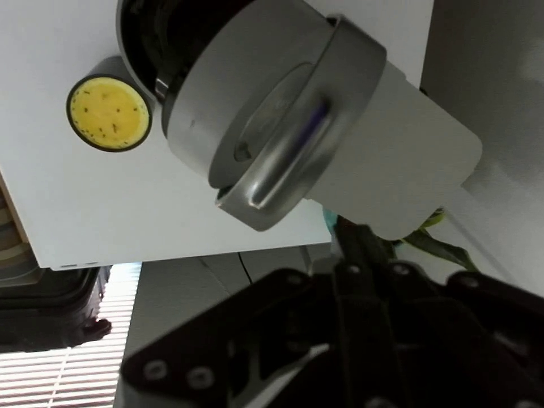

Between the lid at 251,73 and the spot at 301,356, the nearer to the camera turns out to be the spot at 301,356.
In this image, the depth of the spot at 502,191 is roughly 31.2 inches.
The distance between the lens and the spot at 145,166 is 24.2 inches.
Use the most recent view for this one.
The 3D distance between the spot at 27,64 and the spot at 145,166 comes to 7.5 inches.
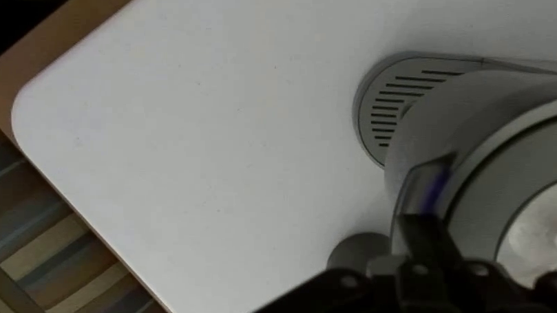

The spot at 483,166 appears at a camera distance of 6.8 inches.
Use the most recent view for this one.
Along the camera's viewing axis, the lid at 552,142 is 6.5 inches out.
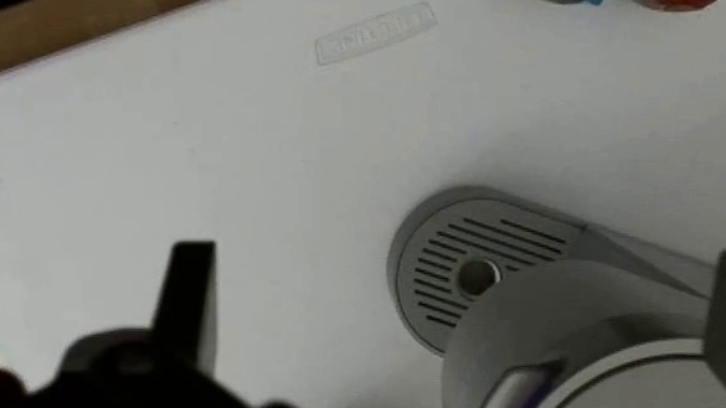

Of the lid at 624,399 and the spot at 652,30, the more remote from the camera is the spot at 652,30.
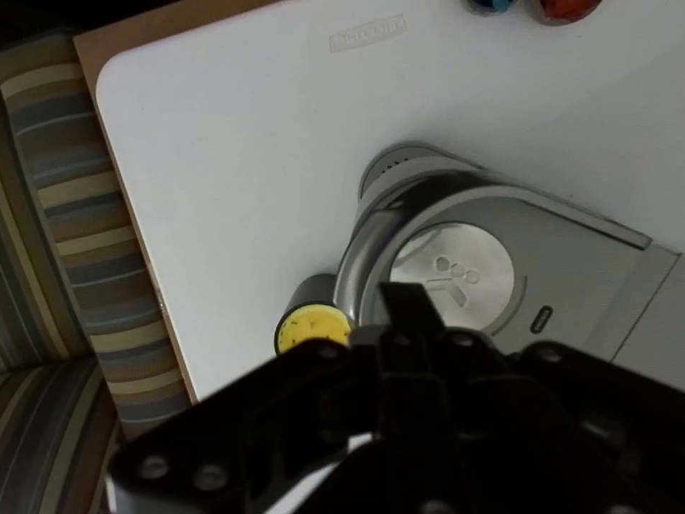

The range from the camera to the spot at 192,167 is 22.5 inches.
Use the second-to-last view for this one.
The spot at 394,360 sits 23.8 inches from the camera.
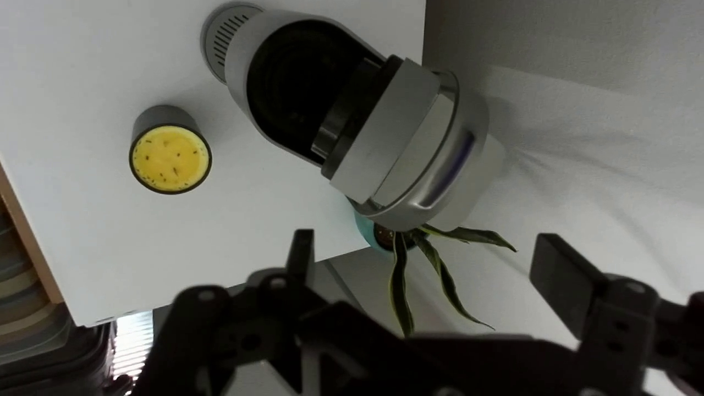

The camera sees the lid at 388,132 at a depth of 9.1 inches.
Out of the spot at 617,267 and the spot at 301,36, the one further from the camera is the spot at 617,267.
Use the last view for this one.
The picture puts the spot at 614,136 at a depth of 25.6 inches.
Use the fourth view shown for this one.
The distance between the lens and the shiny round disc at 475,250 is 10.2 inches.
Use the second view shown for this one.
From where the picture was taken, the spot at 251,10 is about 17.5 inches away.
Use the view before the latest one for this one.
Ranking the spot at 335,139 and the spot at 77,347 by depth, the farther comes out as the spot at 77,347.
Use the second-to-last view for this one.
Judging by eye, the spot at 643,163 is 21.5 inches from the camera.
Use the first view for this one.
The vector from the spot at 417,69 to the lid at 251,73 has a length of 19.3 inches.
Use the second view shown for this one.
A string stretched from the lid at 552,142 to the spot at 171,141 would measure 14.4 inches.
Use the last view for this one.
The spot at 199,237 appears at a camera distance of 25.3 inches.
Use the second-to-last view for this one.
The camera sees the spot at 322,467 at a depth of 4.7 inches.
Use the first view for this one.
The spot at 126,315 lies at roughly 47.0 inches from the camera.
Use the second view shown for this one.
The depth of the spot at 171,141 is 18.8 inches.
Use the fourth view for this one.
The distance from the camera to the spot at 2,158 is 32.8 inches.
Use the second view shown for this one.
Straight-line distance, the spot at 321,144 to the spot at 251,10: 5.1 inches.
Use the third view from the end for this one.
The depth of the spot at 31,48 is 22.9 inches.
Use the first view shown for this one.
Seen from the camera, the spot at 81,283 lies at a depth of 39.5 inches.
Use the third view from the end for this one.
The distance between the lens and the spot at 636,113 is 23.2 inches.
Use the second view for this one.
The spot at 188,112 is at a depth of 18.5 inches.
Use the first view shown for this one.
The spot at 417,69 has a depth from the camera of 23.1 inches.
